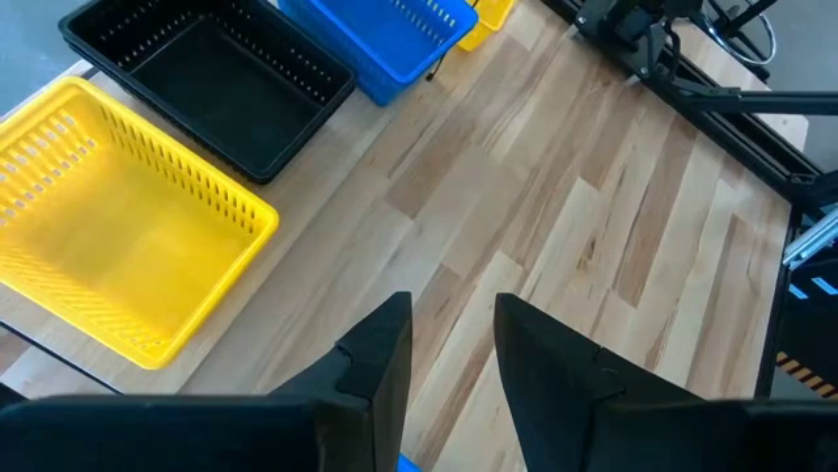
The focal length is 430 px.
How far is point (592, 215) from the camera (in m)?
0.503
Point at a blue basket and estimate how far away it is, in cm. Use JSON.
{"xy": [390, 37], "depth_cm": 43.7}
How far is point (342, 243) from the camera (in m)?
0.398
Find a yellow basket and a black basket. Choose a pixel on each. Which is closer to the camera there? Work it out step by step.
Yellow basket: pixel (135, 231), depth ≈ 34.3 cm
Black basket: pixel (214, 58), depth ≈ 38.7 cm
Comparison: 34.3 < 38.7
Closer to the camera: yellow basket
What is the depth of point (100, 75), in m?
0.366
